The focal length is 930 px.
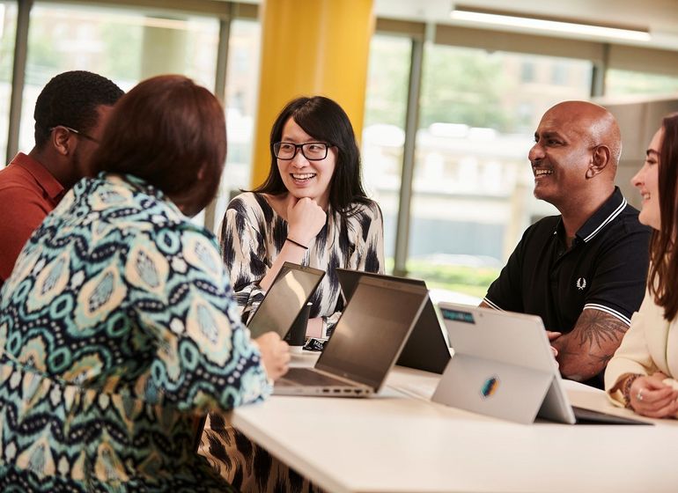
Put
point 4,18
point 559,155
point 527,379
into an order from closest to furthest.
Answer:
point 527,379 < point 559,155 < point 4,18

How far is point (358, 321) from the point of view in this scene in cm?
228

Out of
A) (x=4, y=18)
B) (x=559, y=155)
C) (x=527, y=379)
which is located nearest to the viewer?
(x=527, y=379)

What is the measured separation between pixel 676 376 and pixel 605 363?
0.65 m

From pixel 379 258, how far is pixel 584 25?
20.8 feet

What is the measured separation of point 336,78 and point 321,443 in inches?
213

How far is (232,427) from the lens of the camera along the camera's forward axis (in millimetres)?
2717

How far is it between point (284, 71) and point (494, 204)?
3.58 m

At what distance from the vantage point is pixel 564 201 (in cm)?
338

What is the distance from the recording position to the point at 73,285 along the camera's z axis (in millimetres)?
1728

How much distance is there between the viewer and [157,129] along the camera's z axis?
5.96ft

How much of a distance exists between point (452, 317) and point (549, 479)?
619 millimetres

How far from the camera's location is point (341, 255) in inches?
135

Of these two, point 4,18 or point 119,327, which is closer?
point 119,327

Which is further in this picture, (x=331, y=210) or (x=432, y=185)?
(x=432, y=185)

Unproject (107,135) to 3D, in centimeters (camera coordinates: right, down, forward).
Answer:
(-46, -22, 187)

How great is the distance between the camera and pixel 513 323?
6.42 ft

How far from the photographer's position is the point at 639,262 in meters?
3.12

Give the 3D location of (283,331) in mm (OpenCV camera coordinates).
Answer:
(-147, 224, 2453)

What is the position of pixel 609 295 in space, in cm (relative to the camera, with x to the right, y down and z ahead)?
(88, 16, 303)

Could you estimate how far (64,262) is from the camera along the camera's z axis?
1753 millimetres

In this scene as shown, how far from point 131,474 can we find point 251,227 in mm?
1633

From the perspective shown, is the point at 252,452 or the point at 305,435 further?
the point at 252,452
